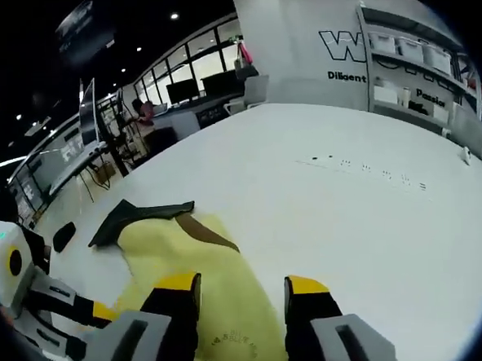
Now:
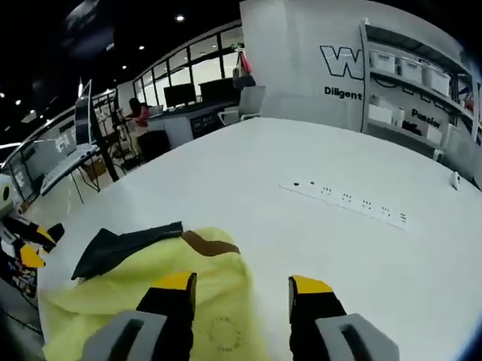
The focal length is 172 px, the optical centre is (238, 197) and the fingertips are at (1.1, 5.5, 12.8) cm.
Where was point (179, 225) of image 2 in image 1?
[191, 204]
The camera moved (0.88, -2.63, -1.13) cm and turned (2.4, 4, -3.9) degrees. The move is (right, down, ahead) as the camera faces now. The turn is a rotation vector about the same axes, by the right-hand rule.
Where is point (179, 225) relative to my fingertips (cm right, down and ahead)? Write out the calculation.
Match in image 1: (191, 204)
Lens distortion: small
With the camera's turn undone = (191, 204) rotated by (-2.4, -4, 3.9) degrees = (177, 208)
Disparity in y = 208 - 225 = -17 px
Pixels from centre = 208 - 197 = 11 px
Depth = (focal length × move down - pixels from centre × move ahead) / disparity = (172 × (-2.63) - 11 × (-1.13)) / (-17) = (-452.36 - (-12.43)) / (-17) = -439.93 / (-17) = 25.9 cm
Right of the camera ≈ -9.5 cm
Down from the camera ≈ 4.4 cm
Offset = (right, down, depth) - fingertips = (-9.5, 4.4, 25.9) - (1.1, 5.5, 12.8) = (-10.6, -1.1, 13.1) cm
Is that point where the fingertips would close? no
